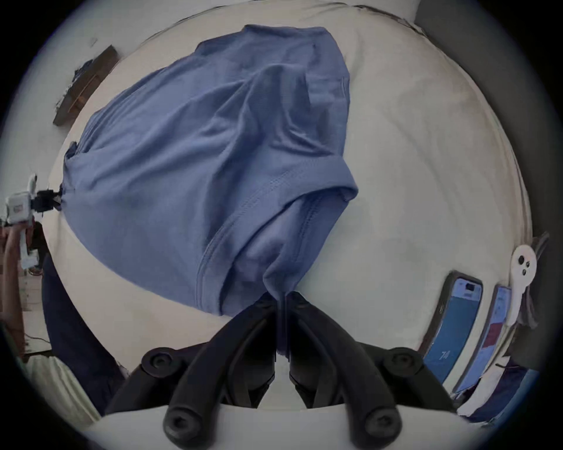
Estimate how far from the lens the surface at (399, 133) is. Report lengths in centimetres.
I'd say 12 centimetres.
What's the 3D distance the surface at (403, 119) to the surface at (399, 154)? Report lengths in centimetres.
About 5 centimetres apart.
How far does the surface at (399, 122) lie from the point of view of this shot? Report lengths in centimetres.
Approximately 12 centimetres.
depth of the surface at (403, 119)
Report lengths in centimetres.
Roughly 12 centimetres from the viewpoint.
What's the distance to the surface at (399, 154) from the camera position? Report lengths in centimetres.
The camera is 12 centimetres from the surface at (399, 154).
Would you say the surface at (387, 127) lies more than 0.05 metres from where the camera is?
Yes
